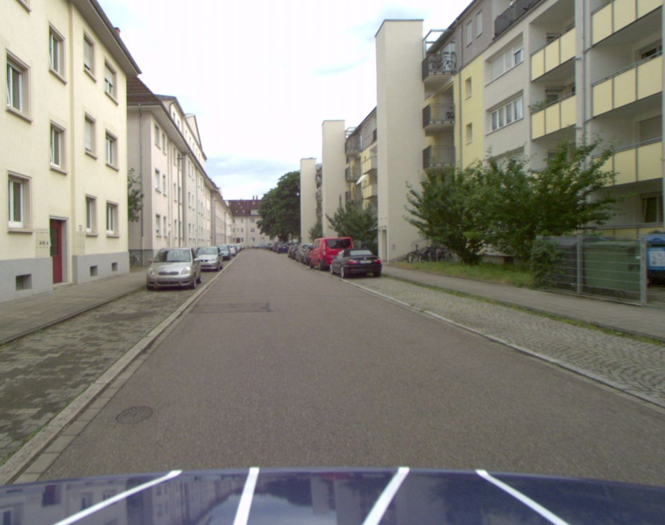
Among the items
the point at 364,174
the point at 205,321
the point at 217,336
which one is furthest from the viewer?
the point at 364,174

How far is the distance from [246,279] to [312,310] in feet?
31.3

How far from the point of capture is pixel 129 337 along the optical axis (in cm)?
755

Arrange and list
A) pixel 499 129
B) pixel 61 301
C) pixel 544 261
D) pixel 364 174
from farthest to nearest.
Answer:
1. pixel 364 174
2. pixel 499 129
3. pixel 544 261
4. pixel 61 301

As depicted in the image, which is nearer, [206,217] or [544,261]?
[544,261]

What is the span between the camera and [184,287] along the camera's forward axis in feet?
46.6

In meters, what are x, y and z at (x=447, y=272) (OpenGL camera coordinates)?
(4.56, -0.38, -19.62)

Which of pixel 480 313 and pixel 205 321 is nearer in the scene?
pixel 205 321

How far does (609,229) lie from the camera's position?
18375 mm

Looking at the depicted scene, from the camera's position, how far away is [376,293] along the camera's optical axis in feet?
51.7

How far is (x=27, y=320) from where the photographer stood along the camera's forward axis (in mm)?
8420

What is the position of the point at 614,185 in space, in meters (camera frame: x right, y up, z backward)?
(9.29, 2.65, -16.89)

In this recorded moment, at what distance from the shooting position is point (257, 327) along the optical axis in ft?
28.8

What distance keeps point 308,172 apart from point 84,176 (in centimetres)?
6426

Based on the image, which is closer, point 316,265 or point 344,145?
point 316,265

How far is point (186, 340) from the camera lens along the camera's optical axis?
7.43m

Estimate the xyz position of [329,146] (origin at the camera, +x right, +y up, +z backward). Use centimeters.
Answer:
(-71, 1397, -5385)

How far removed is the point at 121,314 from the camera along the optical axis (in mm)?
9986

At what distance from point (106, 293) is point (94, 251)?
11.5ft

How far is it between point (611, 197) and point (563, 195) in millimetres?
4144

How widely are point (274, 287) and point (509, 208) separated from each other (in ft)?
28.9

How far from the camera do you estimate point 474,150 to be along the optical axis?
27746 mm

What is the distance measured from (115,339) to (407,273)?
1662cm
